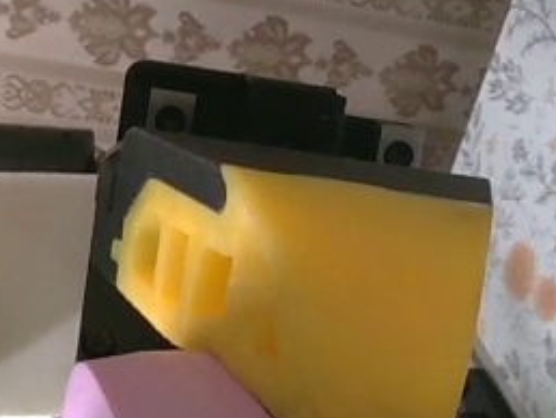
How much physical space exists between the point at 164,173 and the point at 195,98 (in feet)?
0.146

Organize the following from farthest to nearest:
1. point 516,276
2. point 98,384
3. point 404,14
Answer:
point 404,14 → point 516,276 → point 98,384

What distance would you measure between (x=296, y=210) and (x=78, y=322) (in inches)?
3.53

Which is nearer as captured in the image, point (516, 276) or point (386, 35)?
point (516, 276)

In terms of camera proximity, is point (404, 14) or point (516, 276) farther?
point (404, 14)

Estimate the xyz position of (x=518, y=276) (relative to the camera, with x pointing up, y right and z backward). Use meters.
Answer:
(-0.047, 0.166, -0.593)

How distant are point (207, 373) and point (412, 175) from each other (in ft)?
0.146

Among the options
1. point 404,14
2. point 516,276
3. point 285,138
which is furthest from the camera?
point 404,14

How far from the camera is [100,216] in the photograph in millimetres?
160

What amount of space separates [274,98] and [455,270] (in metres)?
0.071

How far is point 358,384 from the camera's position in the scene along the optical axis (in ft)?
0.285

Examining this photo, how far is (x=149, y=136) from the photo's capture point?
123 millimetres

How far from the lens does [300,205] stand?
3.81 inches

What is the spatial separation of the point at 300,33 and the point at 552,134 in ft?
0.780

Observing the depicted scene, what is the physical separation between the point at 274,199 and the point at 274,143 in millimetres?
63

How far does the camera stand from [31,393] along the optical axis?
0.170 m

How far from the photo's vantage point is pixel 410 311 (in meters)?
0.092

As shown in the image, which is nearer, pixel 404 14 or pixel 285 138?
pixel 285 138

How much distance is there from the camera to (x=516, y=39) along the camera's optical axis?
2.074 ft

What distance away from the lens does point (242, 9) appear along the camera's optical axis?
695 millimetres

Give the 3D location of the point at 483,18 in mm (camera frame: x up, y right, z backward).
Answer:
(165, 177, -732)

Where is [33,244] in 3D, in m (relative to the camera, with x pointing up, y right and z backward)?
(-0.007, -0.049, -0.166)

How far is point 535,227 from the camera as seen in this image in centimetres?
58.0
